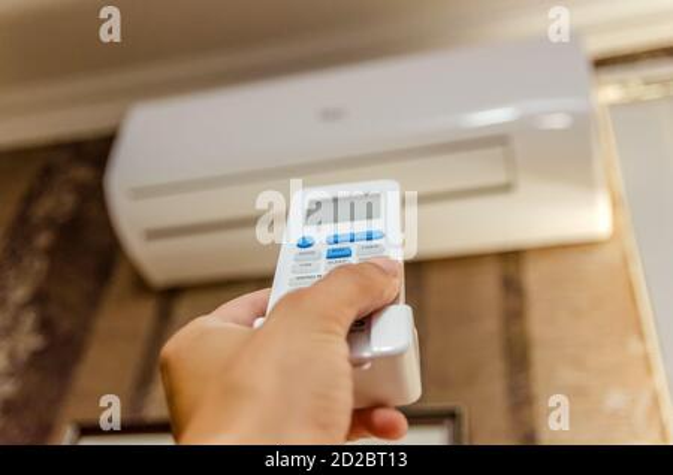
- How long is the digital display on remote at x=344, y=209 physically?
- 36 mm
